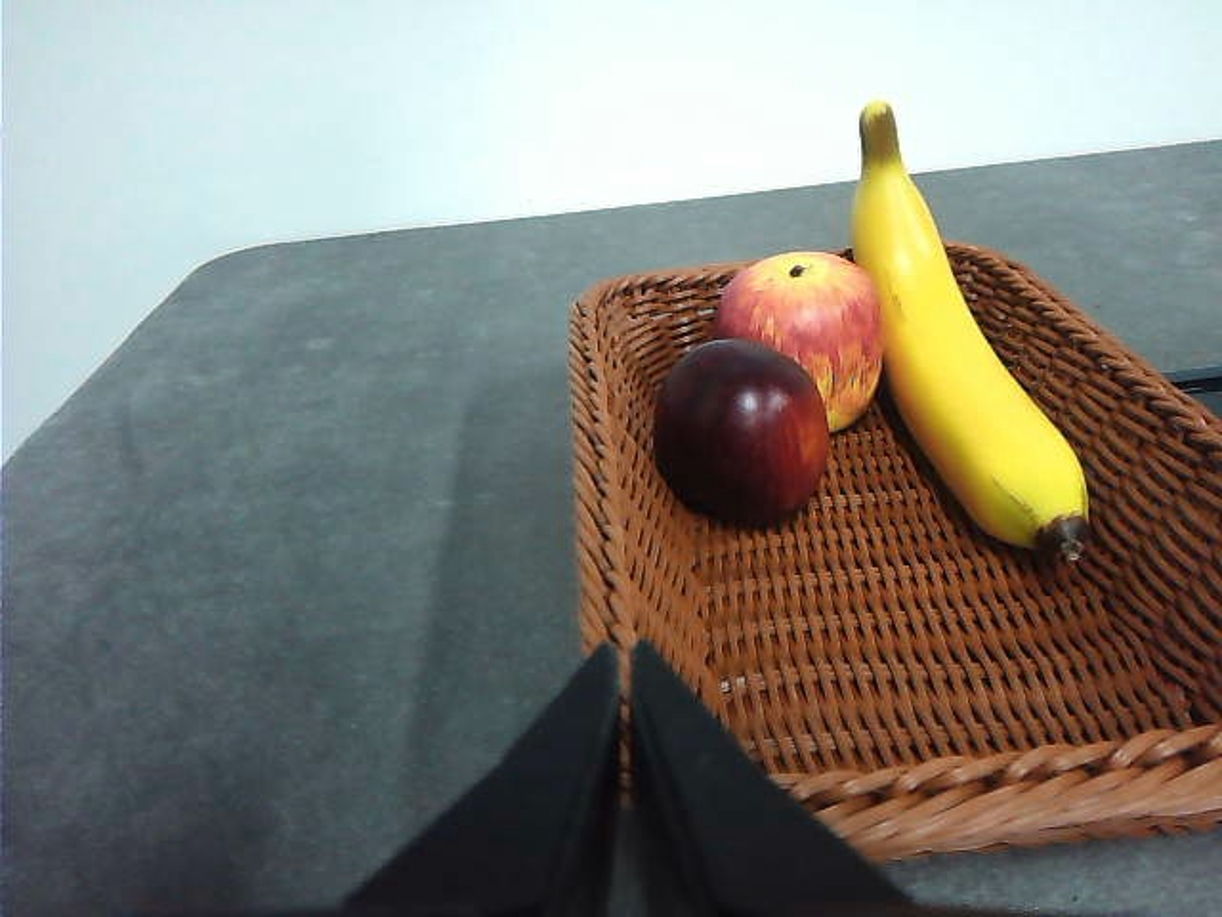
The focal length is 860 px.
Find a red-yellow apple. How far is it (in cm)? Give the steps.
Position in the image: (806, 331)
Opposite edges: (748, 265), (880, 379)
Size in the image = sqrt((880 - 748)^2 + (379 - 265)^2) = 174 px
Physical size ≈ 7.1 cm
Distance from the camera = focal length * physical size / size in the image = 860 * 7.1 / 174 = 35.1 cm
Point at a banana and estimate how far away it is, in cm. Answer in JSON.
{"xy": [955, 365], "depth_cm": 33.1}
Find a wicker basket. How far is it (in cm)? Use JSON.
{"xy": [917, 669], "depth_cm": 26.2}
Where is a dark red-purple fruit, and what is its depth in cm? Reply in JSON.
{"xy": [743, 430], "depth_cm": 29.5}
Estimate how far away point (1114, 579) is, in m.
0.277
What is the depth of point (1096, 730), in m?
0.239
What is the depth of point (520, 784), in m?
0.084
